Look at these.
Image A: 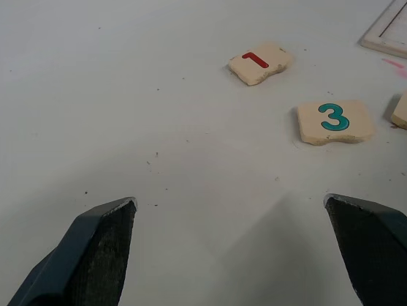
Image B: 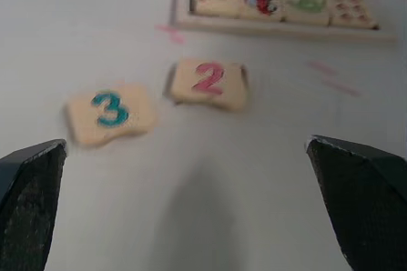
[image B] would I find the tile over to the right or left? left
